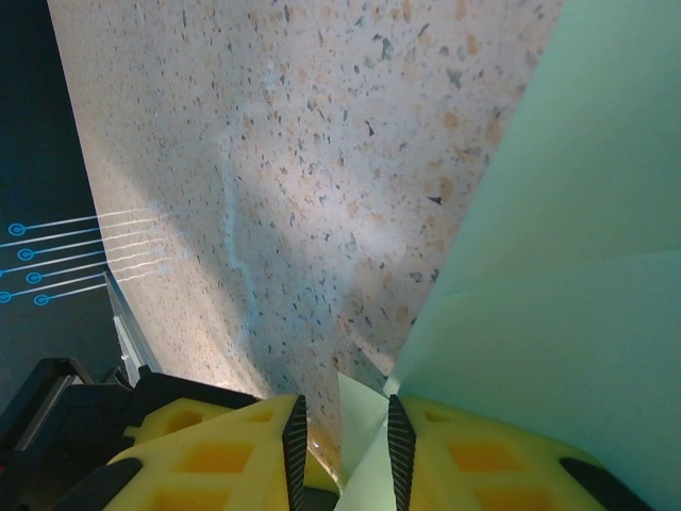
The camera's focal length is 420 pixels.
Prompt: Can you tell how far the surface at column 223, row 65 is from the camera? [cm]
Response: 13.2 cm

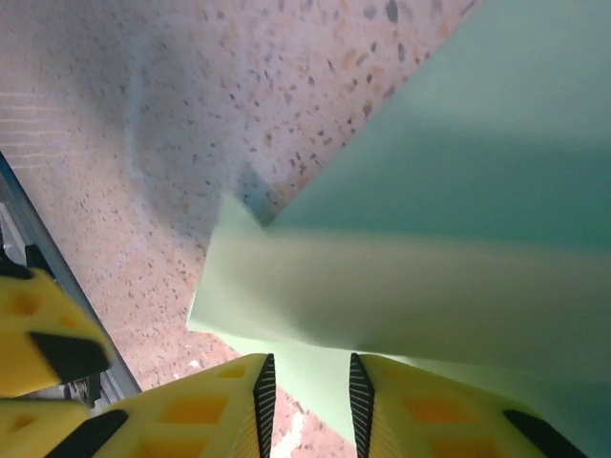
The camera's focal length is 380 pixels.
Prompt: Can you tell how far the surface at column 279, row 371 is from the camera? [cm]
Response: 14.0 cm

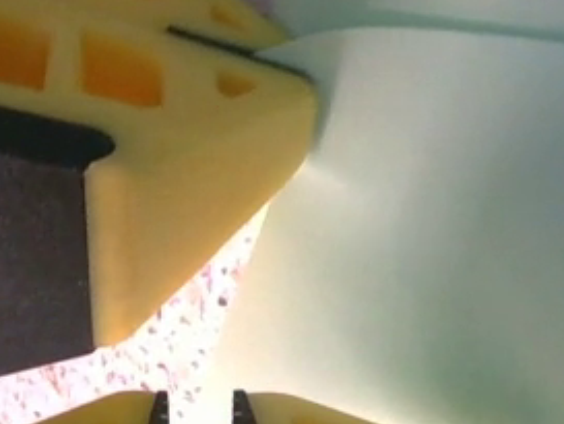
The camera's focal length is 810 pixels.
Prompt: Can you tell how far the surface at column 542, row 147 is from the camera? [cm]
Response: 9.2 cm

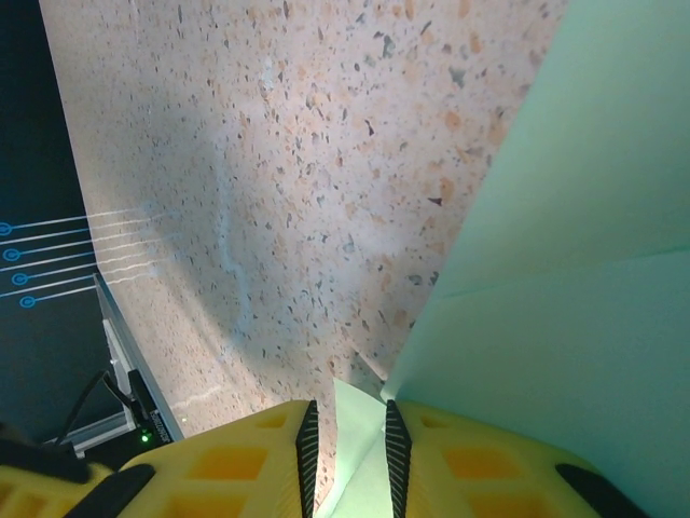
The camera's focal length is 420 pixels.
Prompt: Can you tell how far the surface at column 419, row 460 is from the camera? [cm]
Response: 6.3 cm

